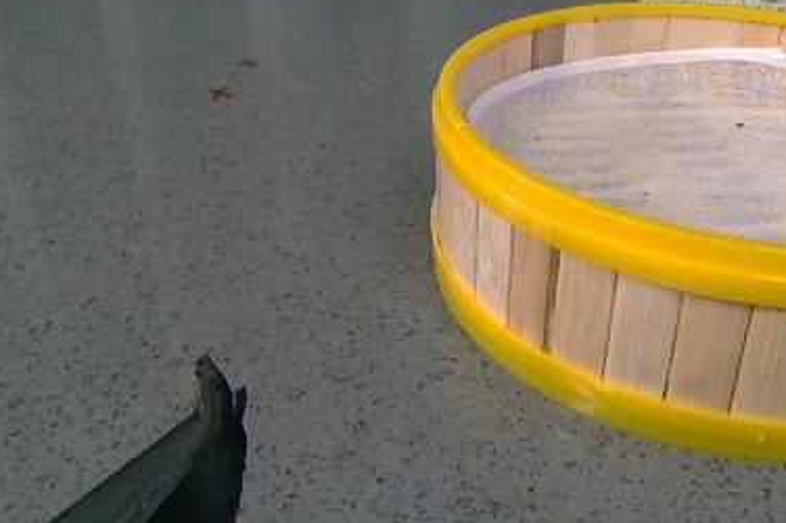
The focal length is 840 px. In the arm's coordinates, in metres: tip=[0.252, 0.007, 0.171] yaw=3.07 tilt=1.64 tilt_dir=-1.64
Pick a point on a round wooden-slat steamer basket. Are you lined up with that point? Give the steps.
Round wooden-slat steamer basket: pixel (688, 335)
Spot straight below the gripper: below the image
Gap right in the image ≈ 0.039 m
Gap up in the image ≈ 0.102 m
Image right, in the arm's axes = (cos(yaw), sin(yaw)) = (cos(3.07), sin(3.07)) = (-0.997, 0.072)
Image up, in the arm's axes = (-sin(yaw), cos(yaw)) = (-0.072, -0.997)
Move = gap right * image right + gap up * image up = 0.039 * (-0.997, 0.072) + 0.102 * (-0.072, -0.997) = (-0.046, -0.099) m
Target = tip + move = (0.252, 0.007) + (-0.046, -0.099) = (0.206, -0.092) m
Distance to move = sqrt((-0.046)^2 + (-0.099)^2) = 0.109 m
Lined up (within 0.02 m)? 0.109 >= 0.02, so no
